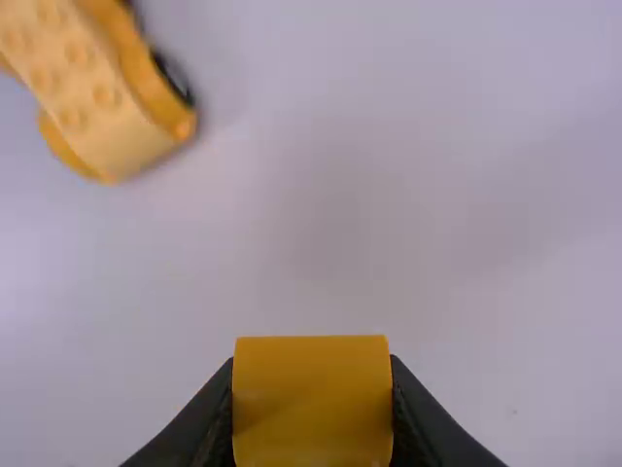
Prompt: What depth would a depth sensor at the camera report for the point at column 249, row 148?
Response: Approx. 7 inches

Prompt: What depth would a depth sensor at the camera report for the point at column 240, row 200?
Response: Approx. 7 inches

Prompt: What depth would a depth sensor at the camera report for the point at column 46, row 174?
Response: Approx. 7 inches

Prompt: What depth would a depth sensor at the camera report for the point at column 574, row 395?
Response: Approx. 9 inches

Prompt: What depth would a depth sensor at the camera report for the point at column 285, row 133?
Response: Approx. 7 inches

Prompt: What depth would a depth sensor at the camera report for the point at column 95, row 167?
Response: Approx. 6 inches

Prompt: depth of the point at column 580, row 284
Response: Approx. 8 inches

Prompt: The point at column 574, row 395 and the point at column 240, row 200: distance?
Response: Approx. 9 inches

